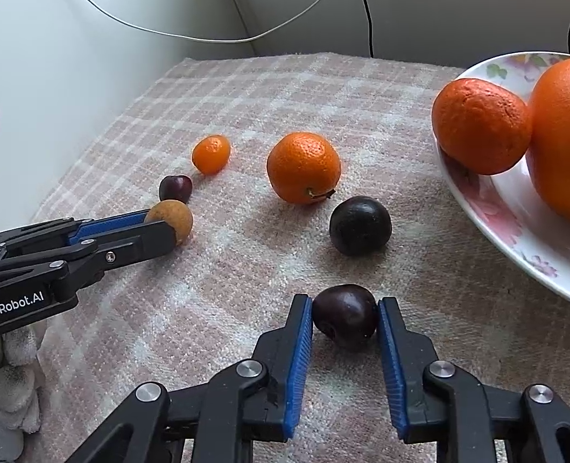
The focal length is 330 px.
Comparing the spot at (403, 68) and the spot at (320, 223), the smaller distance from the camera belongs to the spot at (320, 223).
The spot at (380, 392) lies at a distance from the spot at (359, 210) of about 0.074 metres.
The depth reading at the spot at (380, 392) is 0.110 metres.
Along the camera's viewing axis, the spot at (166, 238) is 0.168 metres out.
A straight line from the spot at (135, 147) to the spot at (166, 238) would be 0.185 metres long.
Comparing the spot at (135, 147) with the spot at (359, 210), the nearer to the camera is the spot at (359, 210).
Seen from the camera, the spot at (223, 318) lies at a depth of 0.154 metres.
